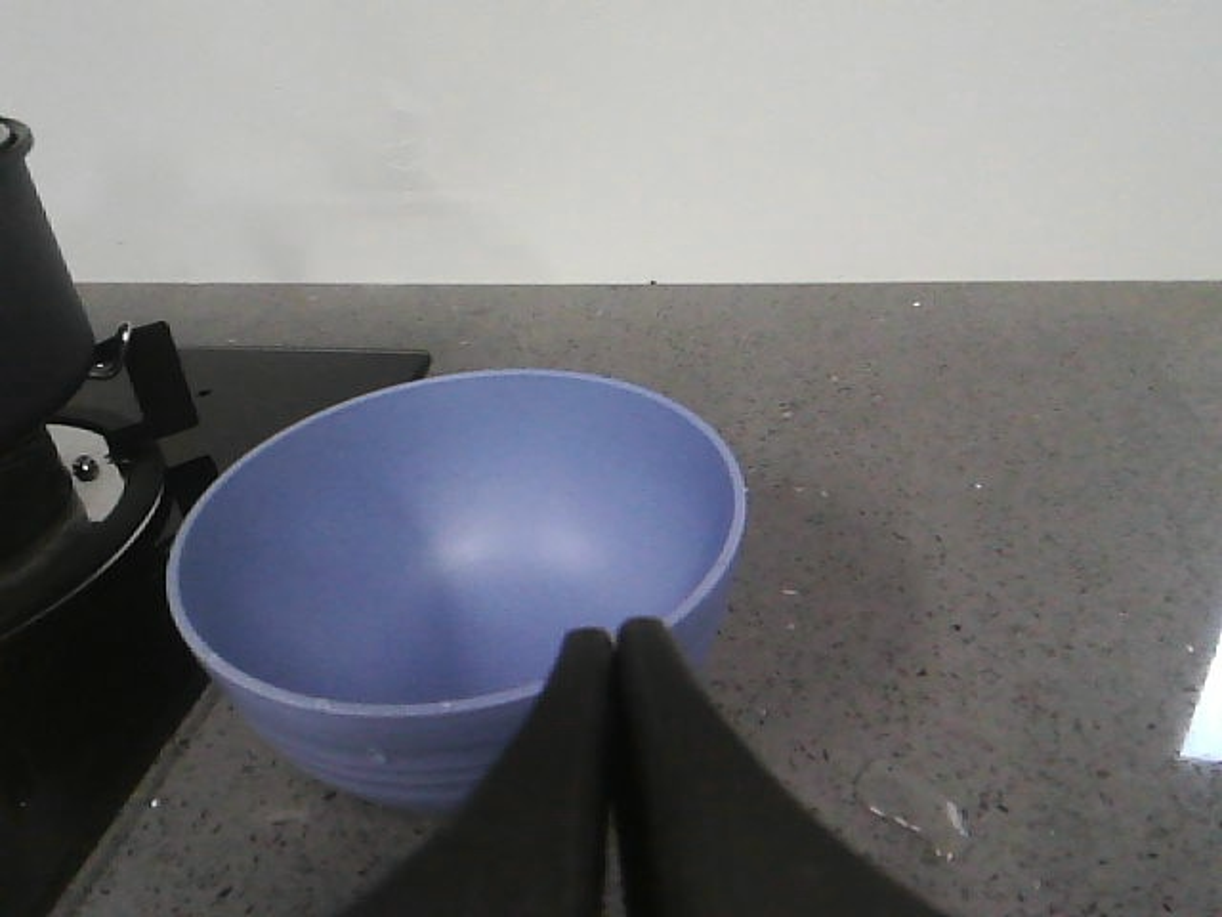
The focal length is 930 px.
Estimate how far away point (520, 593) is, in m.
0.307
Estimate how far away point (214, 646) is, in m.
0.228
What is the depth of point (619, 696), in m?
0.094
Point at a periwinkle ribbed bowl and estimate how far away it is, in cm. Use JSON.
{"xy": [384, 577], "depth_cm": 30.7}
